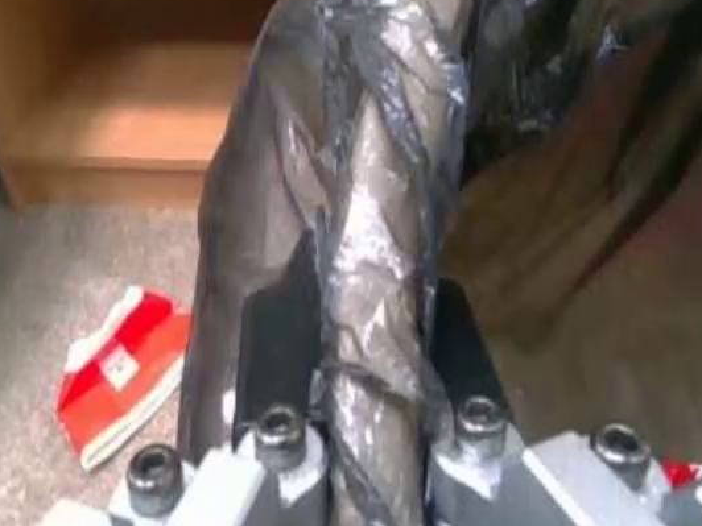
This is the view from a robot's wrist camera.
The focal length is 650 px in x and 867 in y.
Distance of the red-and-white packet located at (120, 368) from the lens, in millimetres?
625 millimetres
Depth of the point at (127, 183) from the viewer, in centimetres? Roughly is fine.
77 centimetres
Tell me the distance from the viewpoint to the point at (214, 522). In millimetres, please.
81 millimetres
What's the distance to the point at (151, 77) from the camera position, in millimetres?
827 millimetres
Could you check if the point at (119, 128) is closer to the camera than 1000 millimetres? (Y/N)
Y
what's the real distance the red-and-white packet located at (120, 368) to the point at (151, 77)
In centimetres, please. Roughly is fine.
34 centimetres
